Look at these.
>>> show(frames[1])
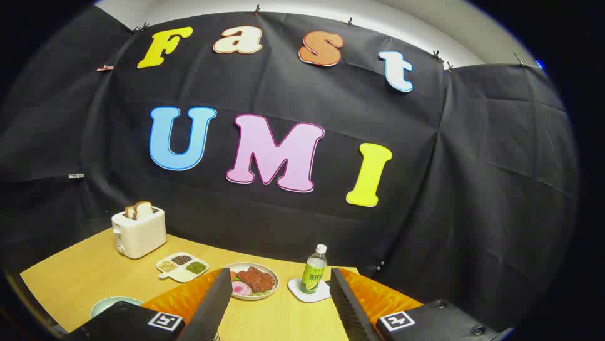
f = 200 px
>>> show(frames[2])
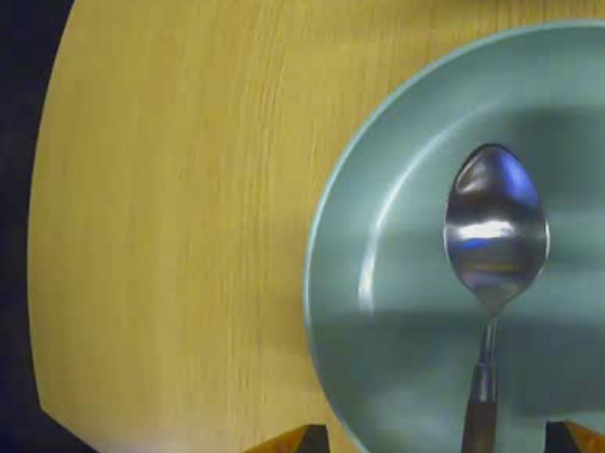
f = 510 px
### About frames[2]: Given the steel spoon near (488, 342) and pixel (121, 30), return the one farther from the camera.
Pixel (121, 30).

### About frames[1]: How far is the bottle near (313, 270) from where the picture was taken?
20.6 inches.

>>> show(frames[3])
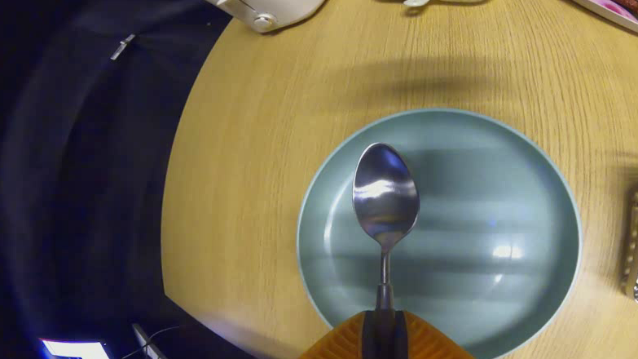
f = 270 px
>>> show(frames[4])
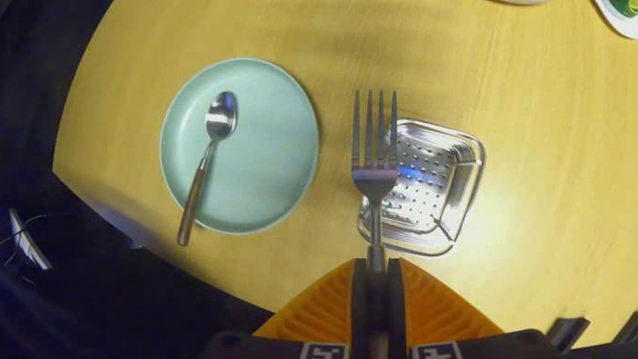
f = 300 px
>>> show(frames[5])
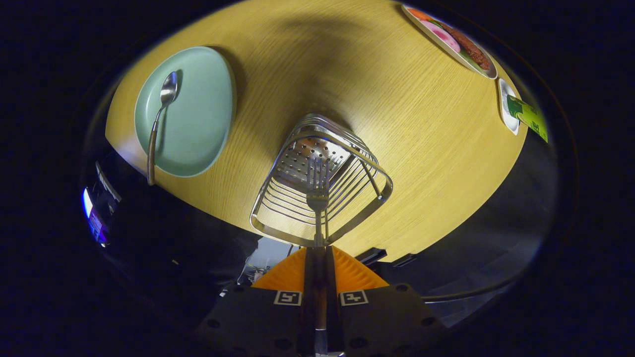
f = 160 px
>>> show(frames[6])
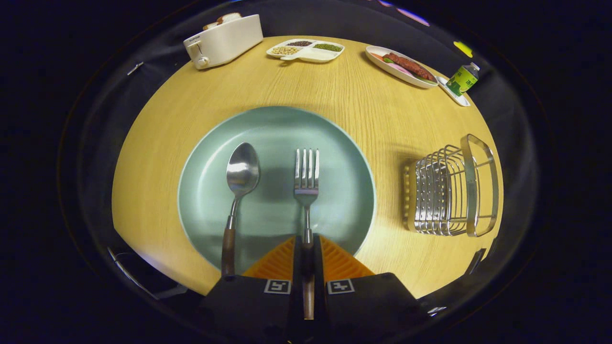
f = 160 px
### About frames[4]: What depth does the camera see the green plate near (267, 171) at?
12.7 inches.

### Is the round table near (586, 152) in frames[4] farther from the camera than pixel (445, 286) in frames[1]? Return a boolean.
False

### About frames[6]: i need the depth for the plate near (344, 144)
6.2 inches.

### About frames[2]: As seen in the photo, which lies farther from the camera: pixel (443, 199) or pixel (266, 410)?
Pixel (266, 410).

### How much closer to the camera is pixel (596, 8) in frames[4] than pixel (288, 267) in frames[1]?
20.5 inches.

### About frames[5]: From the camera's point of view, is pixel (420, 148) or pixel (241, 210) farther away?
Pixel (241, 210).

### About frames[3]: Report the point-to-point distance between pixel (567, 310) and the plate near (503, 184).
4.8 inches.

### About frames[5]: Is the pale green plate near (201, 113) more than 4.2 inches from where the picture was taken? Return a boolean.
True

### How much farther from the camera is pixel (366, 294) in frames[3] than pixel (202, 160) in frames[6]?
1.5 inches.

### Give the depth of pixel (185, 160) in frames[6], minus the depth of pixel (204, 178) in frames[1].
-24.4 inches.

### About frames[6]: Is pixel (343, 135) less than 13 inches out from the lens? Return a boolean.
True

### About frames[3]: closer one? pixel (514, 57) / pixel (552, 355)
Pixel (552, 355).

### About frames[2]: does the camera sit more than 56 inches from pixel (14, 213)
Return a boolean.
False

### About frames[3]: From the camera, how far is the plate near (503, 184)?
5.9 inches.

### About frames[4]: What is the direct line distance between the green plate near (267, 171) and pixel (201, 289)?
8.0 inches.

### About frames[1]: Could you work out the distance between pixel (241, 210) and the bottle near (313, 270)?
17.1 inches.

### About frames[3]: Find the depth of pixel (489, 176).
6.2 inches.

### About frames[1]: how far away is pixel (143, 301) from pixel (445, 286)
45.1 inches.

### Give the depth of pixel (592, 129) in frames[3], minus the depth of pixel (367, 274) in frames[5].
1.2 inches.

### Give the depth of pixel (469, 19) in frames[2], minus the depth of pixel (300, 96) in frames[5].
2.0 inches.

